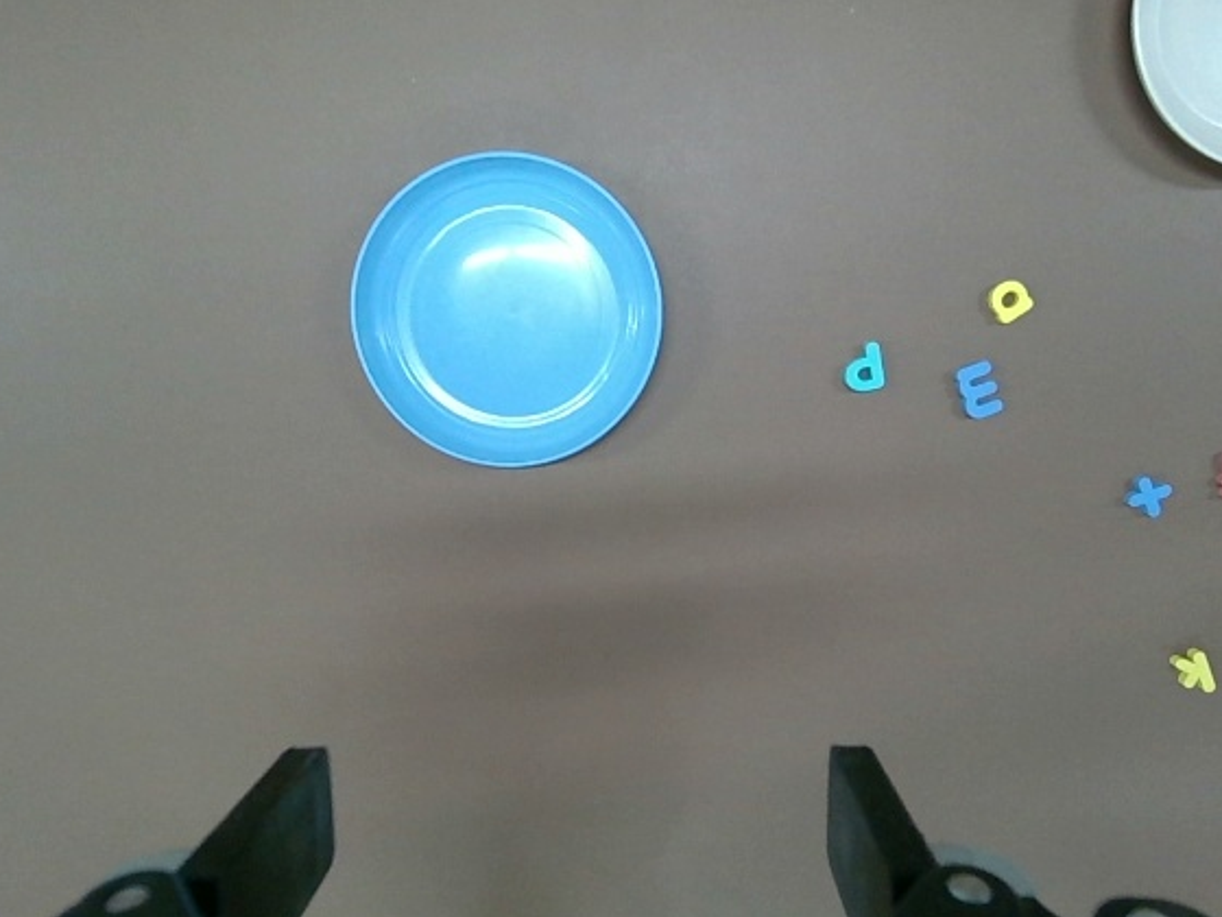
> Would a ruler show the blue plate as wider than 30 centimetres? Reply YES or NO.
NO
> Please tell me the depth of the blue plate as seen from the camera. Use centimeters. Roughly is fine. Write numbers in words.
fifty-six centimetres
